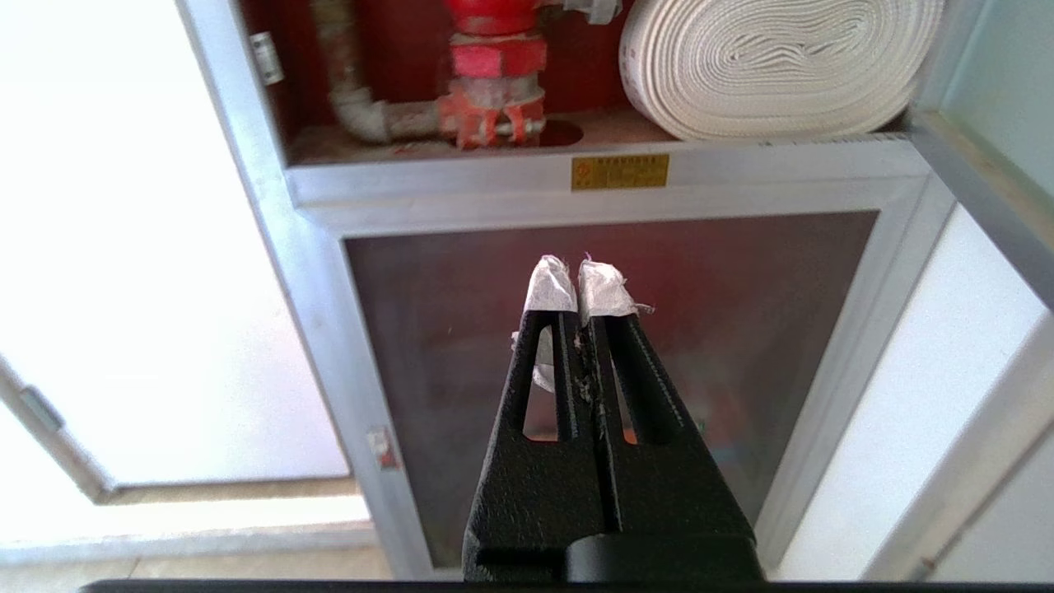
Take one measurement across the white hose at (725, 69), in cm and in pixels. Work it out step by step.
Actual span ≈ 25.6 cm
Edge pixels: (622, 69), (917, 69)
Span in pixels = 917 − 622 = 295 px
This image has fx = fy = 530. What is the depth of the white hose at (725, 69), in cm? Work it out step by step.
Distance = focal length × actual span / span in pixels = 530 × 25.6 / 295 = 46.0 cm
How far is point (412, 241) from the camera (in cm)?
53.1
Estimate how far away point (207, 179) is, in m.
0.738
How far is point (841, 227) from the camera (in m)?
0.525
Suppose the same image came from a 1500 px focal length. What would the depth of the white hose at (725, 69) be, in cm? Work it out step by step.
Distance = focal length × actual span / span in pixels = 1500 × 25.6 / 295 = 130.2 cm
